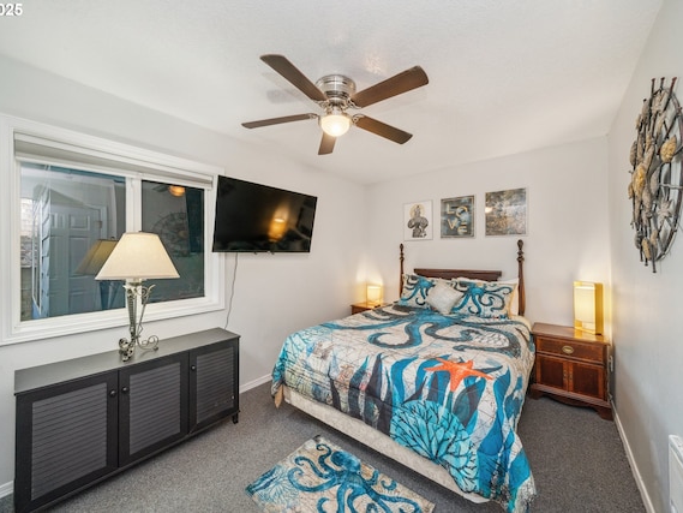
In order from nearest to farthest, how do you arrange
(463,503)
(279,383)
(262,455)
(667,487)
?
(667,487) < (463,503) < (262,455) < (279,383)

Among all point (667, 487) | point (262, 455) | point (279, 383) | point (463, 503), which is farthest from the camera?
point (279, 383)

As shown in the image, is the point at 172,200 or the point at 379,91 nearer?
the point at 379,91

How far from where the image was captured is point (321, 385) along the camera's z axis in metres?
2.13

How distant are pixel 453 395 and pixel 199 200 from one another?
8.83ft

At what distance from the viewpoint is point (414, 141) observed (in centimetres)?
286

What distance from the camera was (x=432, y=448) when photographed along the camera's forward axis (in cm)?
158

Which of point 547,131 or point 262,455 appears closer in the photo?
point 262,455

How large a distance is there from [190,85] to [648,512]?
3758 millimetres

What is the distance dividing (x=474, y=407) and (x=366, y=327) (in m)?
1.21

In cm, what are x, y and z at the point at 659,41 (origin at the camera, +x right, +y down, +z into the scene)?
(156, -105, 132)

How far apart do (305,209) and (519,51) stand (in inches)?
96.5

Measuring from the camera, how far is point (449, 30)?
1.45 m

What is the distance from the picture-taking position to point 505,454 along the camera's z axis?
1.38m

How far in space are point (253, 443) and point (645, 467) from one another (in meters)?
2.46

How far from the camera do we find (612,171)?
2458 mm

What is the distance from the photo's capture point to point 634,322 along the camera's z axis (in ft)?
5.86

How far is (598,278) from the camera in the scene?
108 inches

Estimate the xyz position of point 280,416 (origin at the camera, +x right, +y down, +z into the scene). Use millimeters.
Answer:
(-532, 1407, 2501)

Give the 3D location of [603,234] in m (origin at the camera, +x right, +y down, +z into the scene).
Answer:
(2.63, -0.22, 2.72)

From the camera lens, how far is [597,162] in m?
2.75

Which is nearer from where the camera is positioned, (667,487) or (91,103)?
(667,487)

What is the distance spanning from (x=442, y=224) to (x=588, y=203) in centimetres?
155
